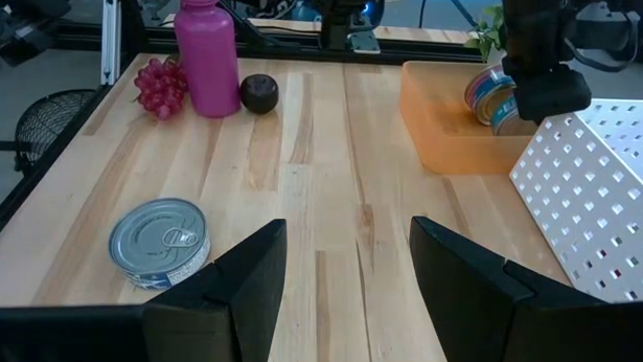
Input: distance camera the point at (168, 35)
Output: 63.7 centimetres
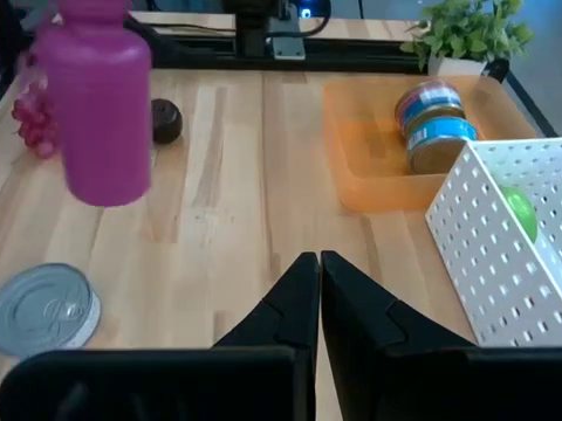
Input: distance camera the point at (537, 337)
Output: 28.5 centimetres
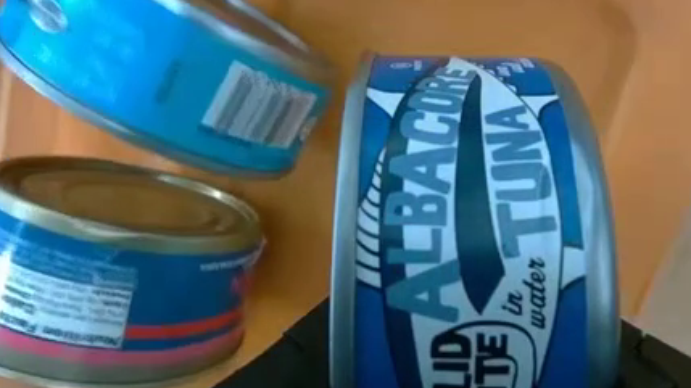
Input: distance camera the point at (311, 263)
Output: 20.2 centimetres
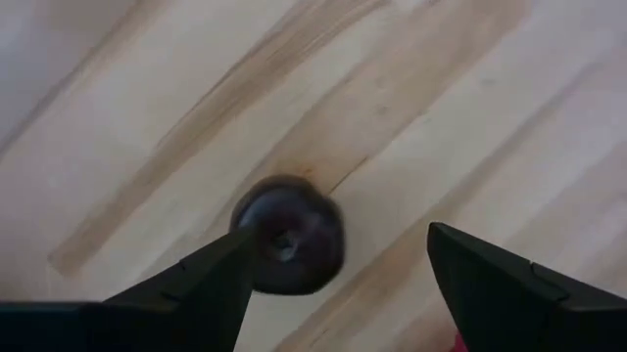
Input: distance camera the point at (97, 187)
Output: 17.4 centimetres
